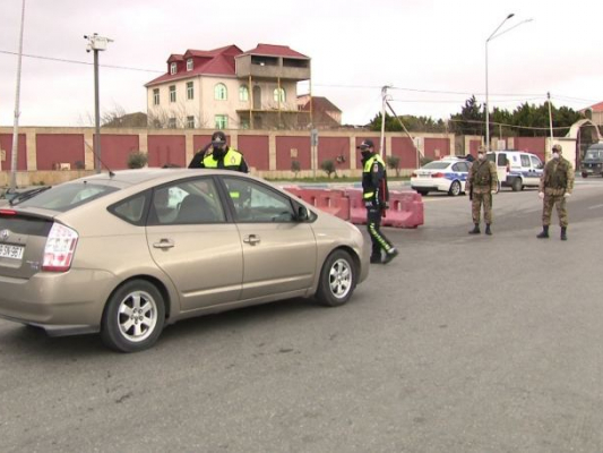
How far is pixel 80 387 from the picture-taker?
15.7ft

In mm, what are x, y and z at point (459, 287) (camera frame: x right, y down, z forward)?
(1944, 744, 8620)

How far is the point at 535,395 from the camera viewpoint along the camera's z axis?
15.5 feet

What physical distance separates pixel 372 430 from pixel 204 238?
2.57 meters

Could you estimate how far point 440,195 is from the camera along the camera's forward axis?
3003cm

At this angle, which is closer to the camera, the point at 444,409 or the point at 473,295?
the point at 444,409

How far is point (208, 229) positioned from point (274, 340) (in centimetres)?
113

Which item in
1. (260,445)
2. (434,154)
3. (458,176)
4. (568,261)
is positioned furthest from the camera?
(434,154)

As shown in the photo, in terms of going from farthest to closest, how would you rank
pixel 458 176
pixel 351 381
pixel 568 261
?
pixel 458 176 → pixel 568 261 → pixel 351 381

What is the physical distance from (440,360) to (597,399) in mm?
1190

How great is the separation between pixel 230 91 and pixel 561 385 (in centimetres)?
6990

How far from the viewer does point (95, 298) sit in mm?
5268

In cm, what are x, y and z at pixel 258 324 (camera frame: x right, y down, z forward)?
(-41, 94, 668)

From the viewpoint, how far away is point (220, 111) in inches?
2841

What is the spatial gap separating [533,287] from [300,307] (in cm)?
312

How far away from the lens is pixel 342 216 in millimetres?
17145

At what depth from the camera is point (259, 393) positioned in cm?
470

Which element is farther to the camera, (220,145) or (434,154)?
(434,154)

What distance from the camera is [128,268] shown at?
17.8 feet

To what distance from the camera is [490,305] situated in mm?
7560

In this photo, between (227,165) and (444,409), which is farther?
(227,165)

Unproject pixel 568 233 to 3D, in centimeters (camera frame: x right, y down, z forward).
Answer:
(567, 16, 1499)

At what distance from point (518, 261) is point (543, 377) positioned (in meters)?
6.05
